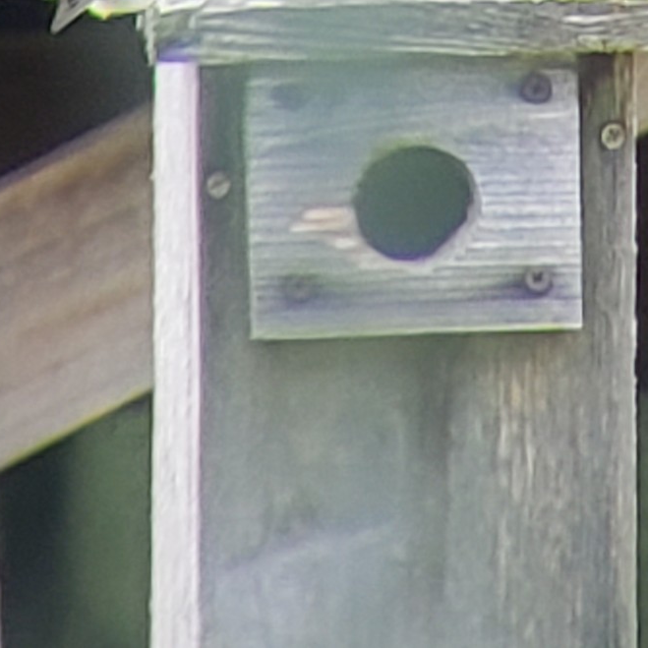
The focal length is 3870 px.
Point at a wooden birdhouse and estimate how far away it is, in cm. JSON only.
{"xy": [418, 88], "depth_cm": 94.2}
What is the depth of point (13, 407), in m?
1.280
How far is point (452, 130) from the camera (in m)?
0.946
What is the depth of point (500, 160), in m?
0.949
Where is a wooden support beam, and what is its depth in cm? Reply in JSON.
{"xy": [45, 292], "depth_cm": 128.0}
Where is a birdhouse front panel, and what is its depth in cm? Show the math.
Pixel: (412, 198)
Opposite edges: (249, 205), (577, 188)
Size in the image = √((577 - 249)² + (205 - 188)²) = 328 px
Actual size ≈ 8.0 cm
Depth = focal length · actual size / size in the image = 3870 · 8.0 / 328 = 94.4 cm
